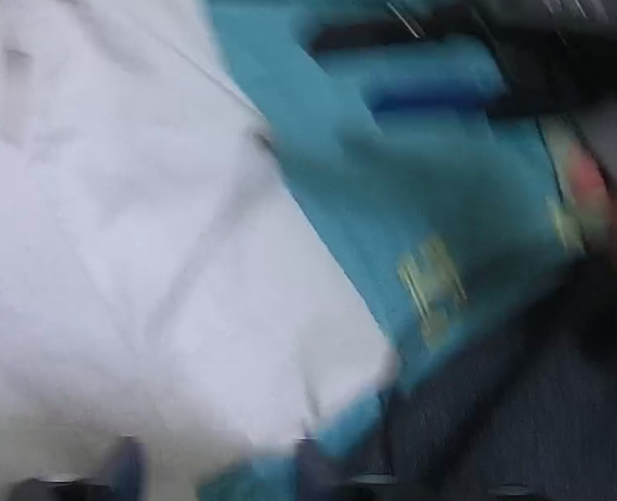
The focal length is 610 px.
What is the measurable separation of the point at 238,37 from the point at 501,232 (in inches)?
7.25

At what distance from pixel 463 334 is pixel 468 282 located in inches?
1.29

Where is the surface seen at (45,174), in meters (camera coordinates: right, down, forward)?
(-0.100, -0.031, 0.220)

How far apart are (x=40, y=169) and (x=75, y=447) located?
0.352 feet

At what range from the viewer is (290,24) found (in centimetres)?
33.6

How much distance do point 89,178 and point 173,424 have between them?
100mm

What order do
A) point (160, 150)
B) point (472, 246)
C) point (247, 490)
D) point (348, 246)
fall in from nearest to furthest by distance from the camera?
point (247, 490), point (160, 150), point (348, 246), point (472, 246)

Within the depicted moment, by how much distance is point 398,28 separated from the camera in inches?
7.73

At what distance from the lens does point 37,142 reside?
22.2 cm

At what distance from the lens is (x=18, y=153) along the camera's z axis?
0.22m

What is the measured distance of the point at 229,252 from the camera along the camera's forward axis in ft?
0.82

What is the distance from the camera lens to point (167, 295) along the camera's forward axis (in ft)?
0.75

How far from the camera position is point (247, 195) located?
0.26 metres

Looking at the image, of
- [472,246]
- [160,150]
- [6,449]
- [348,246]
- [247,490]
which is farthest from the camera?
[472,246]

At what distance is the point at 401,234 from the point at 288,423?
0.12 m

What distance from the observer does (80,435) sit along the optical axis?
193mm

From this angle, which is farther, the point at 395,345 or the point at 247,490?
the point at 395,345

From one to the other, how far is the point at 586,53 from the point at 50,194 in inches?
7.83

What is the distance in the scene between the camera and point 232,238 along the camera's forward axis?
0.829 feet

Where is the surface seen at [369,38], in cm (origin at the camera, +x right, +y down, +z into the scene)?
(2.2, -7.3, 20.0)

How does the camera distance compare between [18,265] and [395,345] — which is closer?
[18,265]

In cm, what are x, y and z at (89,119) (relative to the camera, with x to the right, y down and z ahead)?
(-8.7, -5.4, 23.2)

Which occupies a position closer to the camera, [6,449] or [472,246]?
[6,449]
